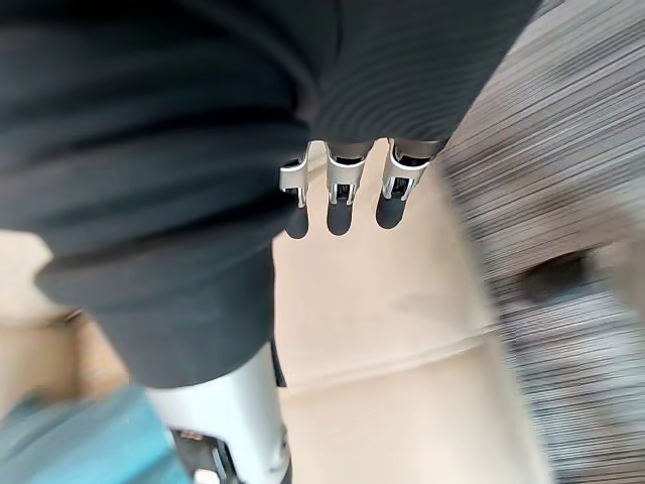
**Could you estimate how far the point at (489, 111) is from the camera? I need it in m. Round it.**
0.54m or so.

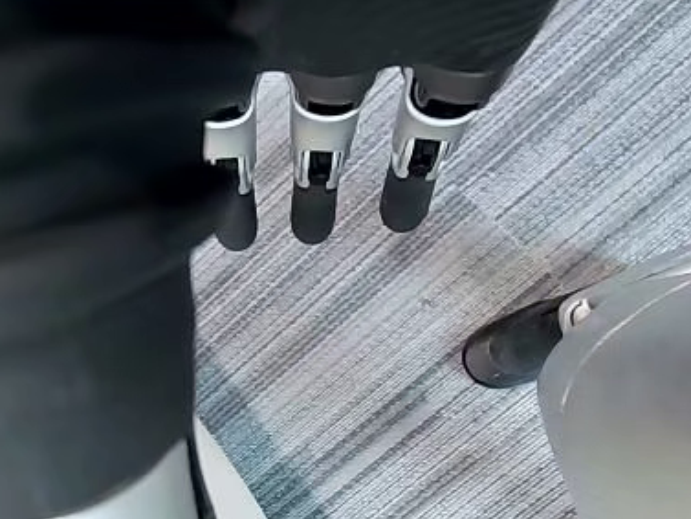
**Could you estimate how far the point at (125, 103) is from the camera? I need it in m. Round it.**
0.05m or so.

